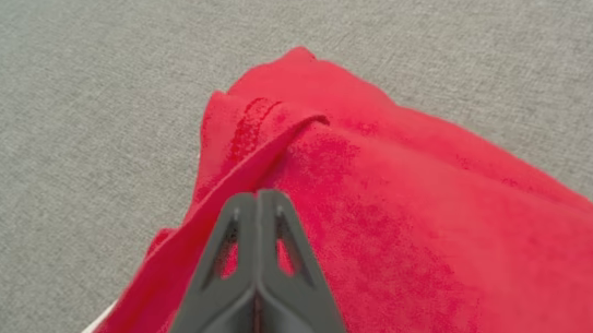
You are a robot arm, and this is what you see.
Operator: How far off is the spot at pixel column 559, row 60 from whoever took this picture? Answer in mm.
Robot: 205
Operator: How far off is the spot at pixel column 426, row 105 from whoever took this picture? Answer in mm.
Robot: 204
Operator: How far off is the spot at pixel column 56, row 42 from whoever took this picture? Answer in mm.
Robot: 315
Operator: How far off is the spot at pixel column 27, row 261 from whoever took this picture? Answer in mm.
Robot: 207
Operator: How far off is the spot at pixel column 521, row 25 from whoever took this picture? Answer in mm.
Robot: 222
Operator: How far off is the spot at pixel column 591, row 146 from whoever took this picture? Answer in mm.
Robot: 177
Operator: Where along the depth axis is the spot at pixel column 510, row 149, counting from the camera? Answer in mm.
Robot: 183
Operator: Tell me how far it is between the spot at pixel column 559, row 60 and the spot at pixel column 426, row 105. Answer in mm.
Robot: 50
